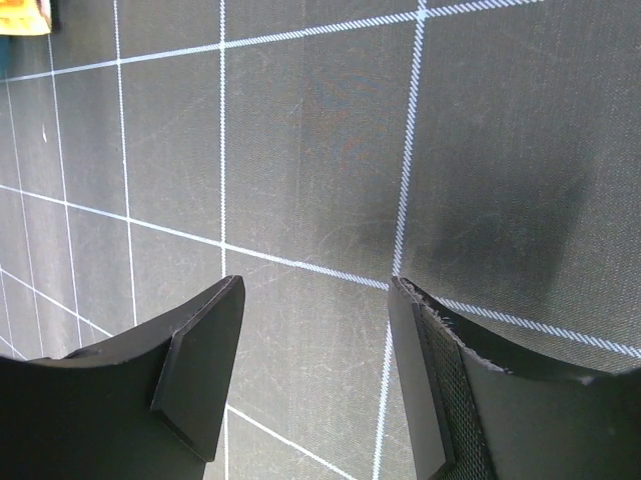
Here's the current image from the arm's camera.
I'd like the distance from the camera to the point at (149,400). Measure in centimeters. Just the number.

7.0

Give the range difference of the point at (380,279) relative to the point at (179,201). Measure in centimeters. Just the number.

-7.4

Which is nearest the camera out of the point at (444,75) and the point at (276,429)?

point at (444,75)

